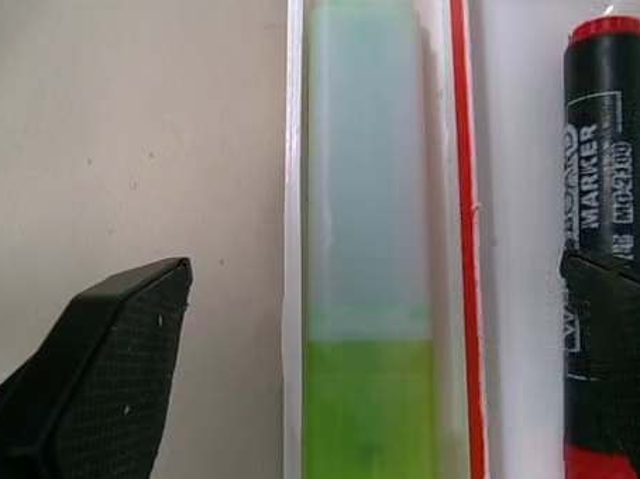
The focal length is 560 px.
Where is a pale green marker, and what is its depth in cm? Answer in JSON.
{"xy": [368, 265], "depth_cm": 12.5}
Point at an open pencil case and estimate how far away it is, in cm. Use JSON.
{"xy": [299, 168], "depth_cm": 12.7}
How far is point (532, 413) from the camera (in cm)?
12.7
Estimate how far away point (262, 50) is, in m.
0.149
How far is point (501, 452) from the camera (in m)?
0.125
